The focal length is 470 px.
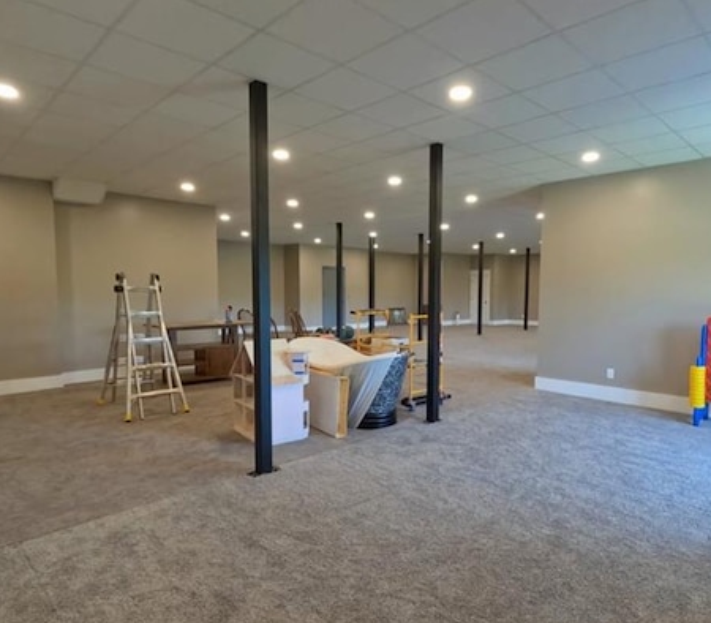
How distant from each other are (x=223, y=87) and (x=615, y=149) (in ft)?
13.0

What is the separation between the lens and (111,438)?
4680 mm

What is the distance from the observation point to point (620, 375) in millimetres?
5893

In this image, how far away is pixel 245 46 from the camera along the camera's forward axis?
10.1 feet

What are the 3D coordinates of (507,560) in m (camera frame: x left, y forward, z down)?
(-0.81, 2.40, 1.32)

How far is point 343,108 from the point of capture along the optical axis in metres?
3.99

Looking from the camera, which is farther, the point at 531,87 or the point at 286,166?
the point at 286,166

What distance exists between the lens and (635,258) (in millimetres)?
5761

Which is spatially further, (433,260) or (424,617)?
(433,260)

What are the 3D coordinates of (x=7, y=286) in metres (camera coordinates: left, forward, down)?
(4.62, 6.63, -0.31)

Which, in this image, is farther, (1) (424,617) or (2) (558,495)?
(2) (558,495)

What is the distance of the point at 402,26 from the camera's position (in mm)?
2754

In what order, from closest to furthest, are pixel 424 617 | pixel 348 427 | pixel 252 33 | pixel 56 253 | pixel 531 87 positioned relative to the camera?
pixel 424 617 < pixel 252 33 < pixel 531 87 < pixel 348 427 < pixel 56 253

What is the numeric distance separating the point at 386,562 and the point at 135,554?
1.36 meters

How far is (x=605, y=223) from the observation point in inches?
238

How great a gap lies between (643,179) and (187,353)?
24.1ft

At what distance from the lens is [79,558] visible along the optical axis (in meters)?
2.57

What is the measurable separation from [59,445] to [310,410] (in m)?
2.31

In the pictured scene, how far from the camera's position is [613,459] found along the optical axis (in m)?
3.87

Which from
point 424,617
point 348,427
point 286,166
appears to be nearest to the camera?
point 424,617

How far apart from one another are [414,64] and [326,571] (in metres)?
3.13

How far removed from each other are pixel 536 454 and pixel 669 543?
1.50 meters

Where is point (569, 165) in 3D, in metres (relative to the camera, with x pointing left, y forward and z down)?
(-2.58, 5.57, -1.75)
